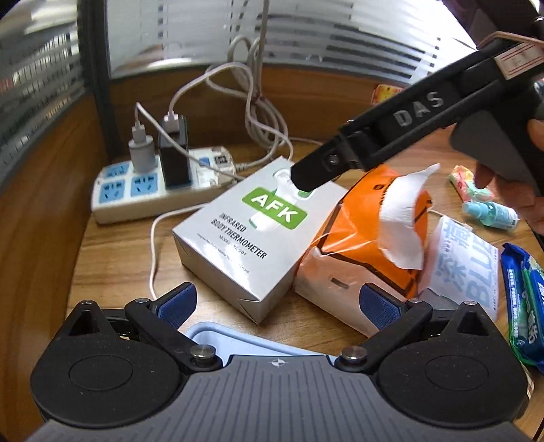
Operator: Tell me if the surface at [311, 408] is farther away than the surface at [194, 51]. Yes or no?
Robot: no
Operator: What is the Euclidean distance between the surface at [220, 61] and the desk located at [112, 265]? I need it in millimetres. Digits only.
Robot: 300
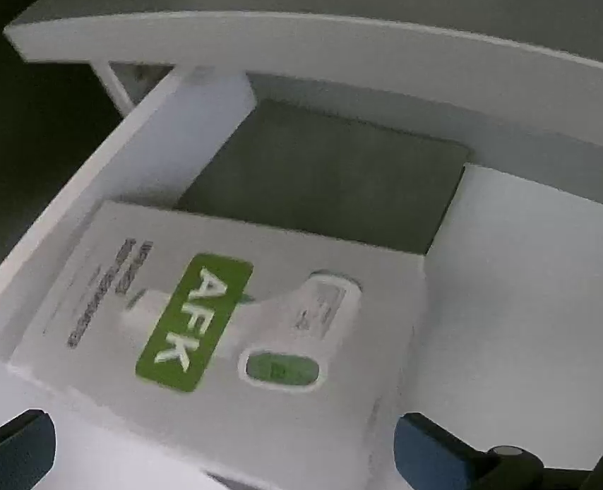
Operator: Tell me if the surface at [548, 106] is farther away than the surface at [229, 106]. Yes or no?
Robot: no
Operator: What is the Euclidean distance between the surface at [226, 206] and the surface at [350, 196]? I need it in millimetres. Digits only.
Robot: 71
